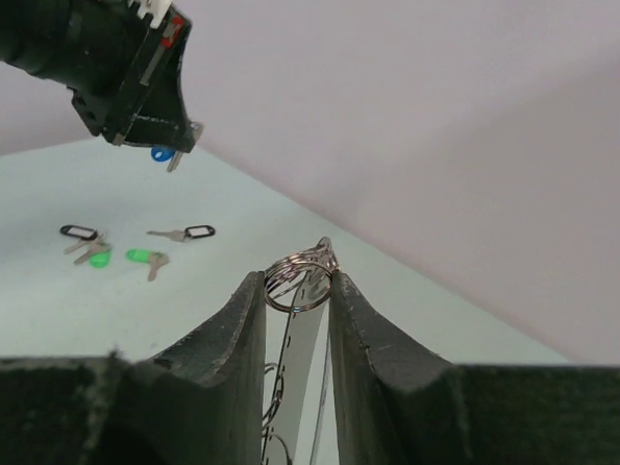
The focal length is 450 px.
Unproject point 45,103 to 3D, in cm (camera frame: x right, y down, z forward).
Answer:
(-46.6, -22.7, 77.4)

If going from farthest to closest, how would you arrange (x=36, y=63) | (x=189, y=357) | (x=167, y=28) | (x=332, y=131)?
(x=332, y=131) → (x=167, y=28) → (x=36, y=63) → (x=189, y=357)

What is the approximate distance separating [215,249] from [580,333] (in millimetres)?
524

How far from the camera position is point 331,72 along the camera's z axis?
0.70 meters

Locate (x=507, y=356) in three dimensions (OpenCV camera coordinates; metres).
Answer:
(0.268, 0.167, 0.609)

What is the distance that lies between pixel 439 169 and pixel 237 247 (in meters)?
0.32

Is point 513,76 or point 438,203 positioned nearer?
point 513,76

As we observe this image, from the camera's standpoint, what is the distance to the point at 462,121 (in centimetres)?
61.8

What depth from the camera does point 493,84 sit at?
582 mm

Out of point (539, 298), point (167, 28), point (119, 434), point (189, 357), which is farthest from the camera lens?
point (539, 298)

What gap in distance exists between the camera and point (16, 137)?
761 mm

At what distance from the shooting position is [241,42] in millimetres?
766

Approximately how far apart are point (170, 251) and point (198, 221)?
89 mm

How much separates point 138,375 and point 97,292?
531 millimetres

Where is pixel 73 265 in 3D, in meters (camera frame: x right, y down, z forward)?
(-0.288, 0.040, 0.538)

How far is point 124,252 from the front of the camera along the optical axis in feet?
1.90

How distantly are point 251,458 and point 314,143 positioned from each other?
0.69 meters

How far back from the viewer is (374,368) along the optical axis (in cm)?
7.1

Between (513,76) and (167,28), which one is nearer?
(167,28)

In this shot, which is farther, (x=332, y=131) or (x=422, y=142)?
(x=332, y=131)

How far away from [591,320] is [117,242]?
2.132 ft

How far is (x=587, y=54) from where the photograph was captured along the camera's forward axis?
0.52 meters

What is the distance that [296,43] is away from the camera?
2.335 ft
